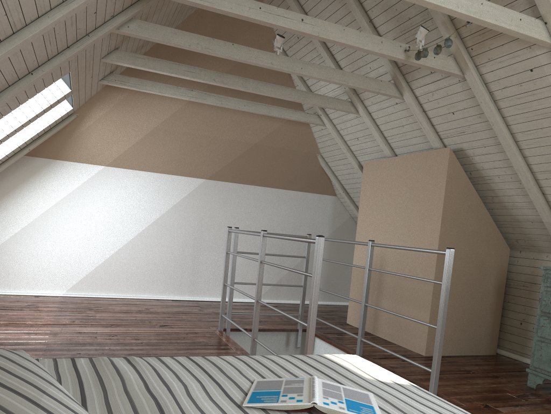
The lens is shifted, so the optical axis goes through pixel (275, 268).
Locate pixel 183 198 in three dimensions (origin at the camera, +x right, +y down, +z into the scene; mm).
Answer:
(-960, -731, 4949)

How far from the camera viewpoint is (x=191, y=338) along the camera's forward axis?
135 inches

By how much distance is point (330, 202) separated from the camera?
5593 mm

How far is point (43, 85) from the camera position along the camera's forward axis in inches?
113

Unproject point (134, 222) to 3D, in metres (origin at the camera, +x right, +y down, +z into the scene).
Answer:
(-1.42, -0.46, 4.79)

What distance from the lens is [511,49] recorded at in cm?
259

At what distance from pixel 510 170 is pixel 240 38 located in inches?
98.1

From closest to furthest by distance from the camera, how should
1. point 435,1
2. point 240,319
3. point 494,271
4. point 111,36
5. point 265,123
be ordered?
point 435,1
point 111,36
point 494,271
point 240,319
point 265,123

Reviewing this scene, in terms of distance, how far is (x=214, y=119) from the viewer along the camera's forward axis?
4.58m

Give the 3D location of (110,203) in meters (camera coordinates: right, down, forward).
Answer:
(-1.63, -0.64, 4.69)

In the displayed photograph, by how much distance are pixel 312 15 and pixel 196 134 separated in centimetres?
160

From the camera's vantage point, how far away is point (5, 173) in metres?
4.32

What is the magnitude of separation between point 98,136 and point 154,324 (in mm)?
1931

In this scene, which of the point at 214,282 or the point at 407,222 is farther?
the point at 214,282

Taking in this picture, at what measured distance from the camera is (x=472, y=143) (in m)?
3.32

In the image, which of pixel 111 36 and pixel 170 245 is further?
pixel 170 245

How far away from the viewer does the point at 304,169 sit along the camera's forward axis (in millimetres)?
5236

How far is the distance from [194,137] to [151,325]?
199 centimetres

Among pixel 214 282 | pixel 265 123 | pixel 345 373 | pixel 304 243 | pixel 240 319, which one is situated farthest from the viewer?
pixel 304 243

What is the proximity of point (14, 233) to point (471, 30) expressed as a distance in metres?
4.06

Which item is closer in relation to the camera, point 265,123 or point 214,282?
point 265,123

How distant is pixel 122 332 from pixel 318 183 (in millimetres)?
2939

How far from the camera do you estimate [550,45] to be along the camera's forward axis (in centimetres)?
237
